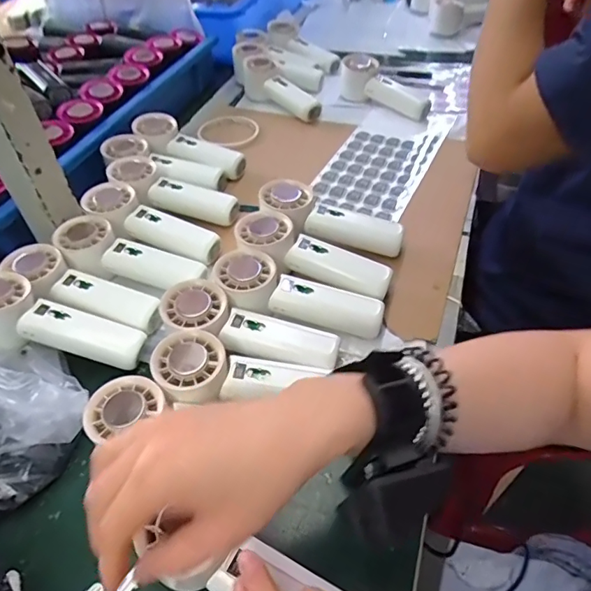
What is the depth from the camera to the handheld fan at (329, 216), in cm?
52.6
